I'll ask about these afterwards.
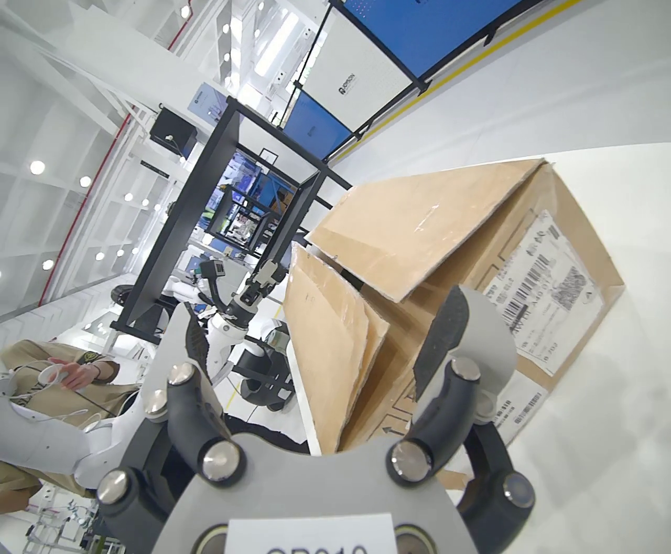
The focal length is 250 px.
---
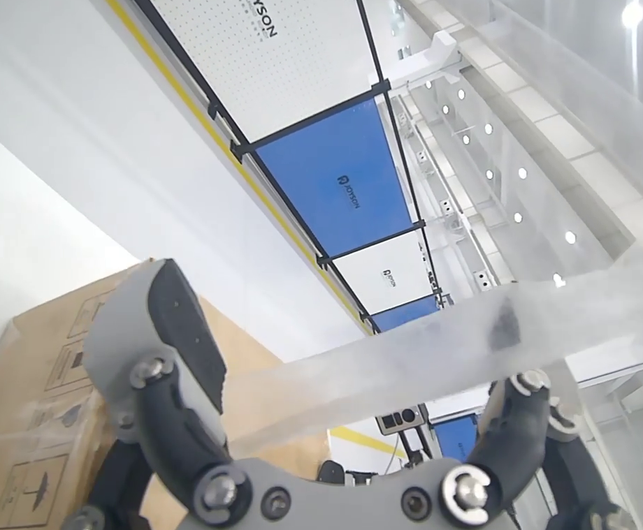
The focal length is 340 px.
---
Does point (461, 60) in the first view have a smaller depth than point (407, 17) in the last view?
yes
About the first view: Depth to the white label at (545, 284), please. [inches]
6.6 inches
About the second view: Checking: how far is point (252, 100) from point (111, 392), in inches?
92.7 inches
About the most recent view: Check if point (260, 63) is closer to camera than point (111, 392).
no
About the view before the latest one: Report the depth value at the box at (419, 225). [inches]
8.0 inches
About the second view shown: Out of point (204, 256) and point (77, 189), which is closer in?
point (77, 189)
